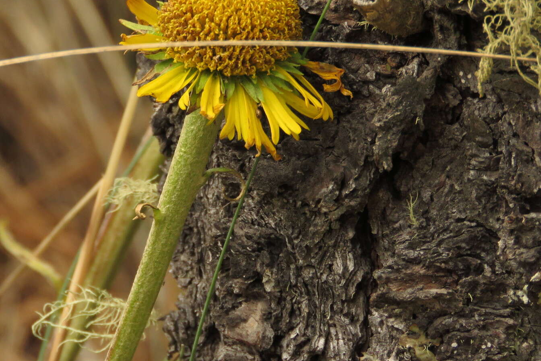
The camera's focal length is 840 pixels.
What depth would a depth sensor at the camera report for the yellow ray petal @ column 245, row 123?
Options: 14 centimeters | 30 centimeters
14 centimeters
